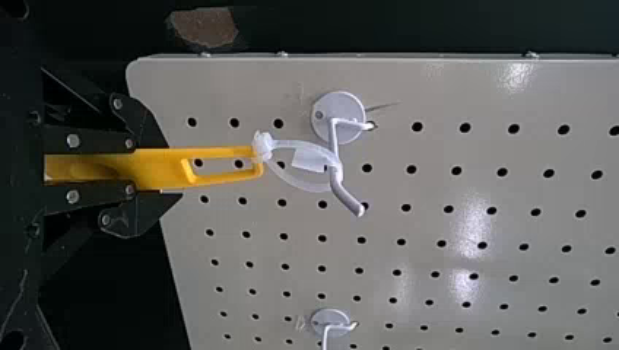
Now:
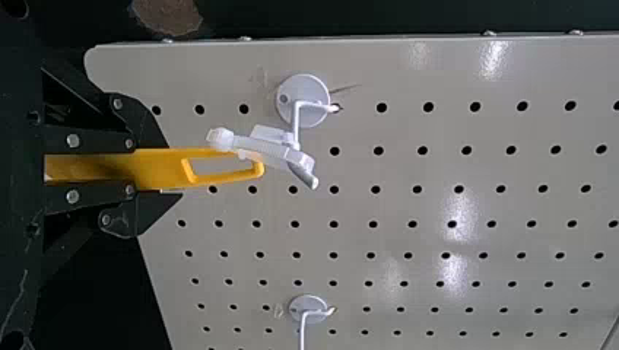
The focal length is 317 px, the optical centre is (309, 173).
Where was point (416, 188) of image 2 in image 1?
[448, 208]
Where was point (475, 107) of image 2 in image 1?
[513, 129]
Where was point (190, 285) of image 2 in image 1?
[214, 293]
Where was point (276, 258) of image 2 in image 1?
[301, 271]
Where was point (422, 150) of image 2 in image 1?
[456, 171]
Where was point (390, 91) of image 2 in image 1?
[428, 110]
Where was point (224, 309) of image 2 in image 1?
[246, 318]
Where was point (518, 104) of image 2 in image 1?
[560, 127]
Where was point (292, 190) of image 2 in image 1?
[322, 204]
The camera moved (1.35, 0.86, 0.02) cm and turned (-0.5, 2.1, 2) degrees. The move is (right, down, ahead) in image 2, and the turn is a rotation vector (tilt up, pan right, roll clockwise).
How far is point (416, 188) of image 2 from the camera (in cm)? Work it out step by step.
Match in image 1: (448, 208)
Lens distortion: small
Corrected for the turn = (448, 208) rotated by (0.5, -2.1, -2) degrees = (435, 200)
Parallax in x = 435 − 416 = 19 px
Pixels from centre = 435 − 309 = 126 px
Depth = (focal length × move right − pixels from centre × move ahead) / parallax = (317 × 1.35 − 126 × 0.02) / 19 = (427.95 − 2.52) / 19 = 425.43 / 19 = 22.4 cm
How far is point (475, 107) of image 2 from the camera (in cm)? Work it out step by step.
Match in image 1: (513, 129)
Lens distortion: small
Corrected for the turn = (513, 129) rotated by (0.5, -2.1, -2) degrees = (496, 120)
Parallax in x = 496 − 475 = 21 px
Pixels from centre = 496 − 309 = 187 px
Depth = (focal length × move right − pixels from centre × move ahead) / parallax = (317 × 1.35 − 187 × 0.02) / 21 = (427.95 − 3.74) / 21 = 424.21 / 21 = 20.2 cm
